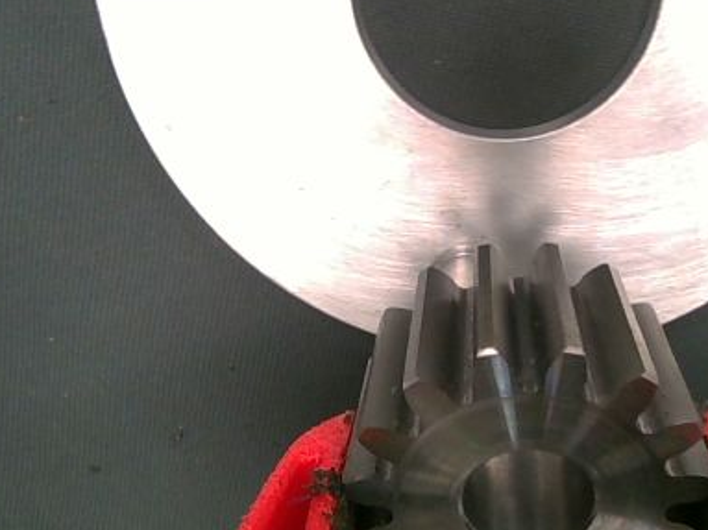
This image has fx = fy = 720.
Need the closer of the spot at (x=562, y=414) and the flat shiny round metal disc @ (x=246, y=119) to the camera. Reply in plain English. Comparing how far the spot at (x=562, y=414) and the flat shiny round metal disc @ (x=246, y=119) are from the camera, the nearer is the spot at (x=562, y=414).
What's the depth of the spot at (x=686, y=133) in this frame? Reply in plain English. The camera's distance to the spot at (x=686, y=133) comes out to 121 mm.
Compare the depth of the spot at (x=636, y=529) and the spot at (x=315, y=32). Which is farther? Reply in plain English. Depth comparison of the spot at (x=636, y=529) and the spot at (x=315, y=32): the farther is the spot at (x=315, y=32).
